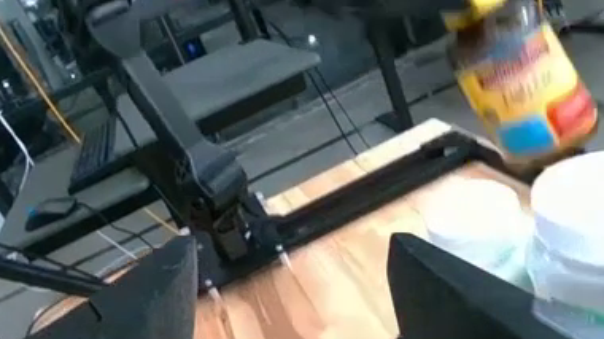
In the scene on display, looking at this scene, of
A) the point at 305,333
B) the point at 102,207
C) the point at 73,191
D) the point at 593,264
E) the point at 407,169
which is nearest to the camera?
the point at 593,264

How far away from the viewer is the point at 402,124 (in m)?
3.011

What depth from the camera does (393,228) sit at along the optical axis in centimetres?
70.4

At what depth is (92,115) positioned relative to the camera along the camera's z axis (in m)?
3.559

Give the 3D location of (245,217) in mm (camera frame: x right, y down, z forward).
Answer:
(-81, 67, 722)

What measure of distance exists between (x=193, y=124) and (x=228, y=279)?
0.219 m

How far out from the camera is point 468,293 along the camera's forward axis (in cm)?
7.8

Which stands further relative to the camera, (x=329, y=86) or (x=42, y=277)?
(x=329, y=86)

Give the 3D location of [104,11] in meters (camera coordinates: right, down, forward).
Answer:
(-0.236, -0.188, 0.590)

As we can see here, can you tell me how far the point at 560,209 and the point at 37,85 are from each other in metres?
3.782

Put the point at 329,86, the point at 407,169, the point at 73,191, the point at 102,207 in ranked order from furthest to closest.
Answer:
the point at 329,86
the point at 73,191
the point at 102,207
the point at 407,169

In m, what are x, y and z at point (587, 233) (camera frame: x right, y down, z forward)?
(0.100, 0.023, 0.192)

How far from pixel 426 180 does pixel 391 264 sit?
685mm

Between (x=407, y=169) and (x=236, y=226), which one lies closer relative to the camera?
(x=236, y=226)

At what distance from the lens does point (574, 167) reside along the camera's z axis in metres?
0.220

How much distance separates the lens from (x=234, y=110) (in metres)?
1.048

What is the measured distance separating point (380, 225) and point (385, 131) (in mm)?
2523

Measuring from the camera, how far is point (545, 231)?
208 millimetres

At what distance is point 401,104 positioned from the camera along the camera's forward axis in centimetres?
296.3

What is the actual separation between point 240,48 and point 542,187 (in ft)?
4.530

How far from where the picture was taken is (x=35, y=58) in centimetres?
335.4

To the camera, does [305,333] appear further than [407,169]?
No

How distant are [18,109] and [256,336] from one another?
11.325 feet
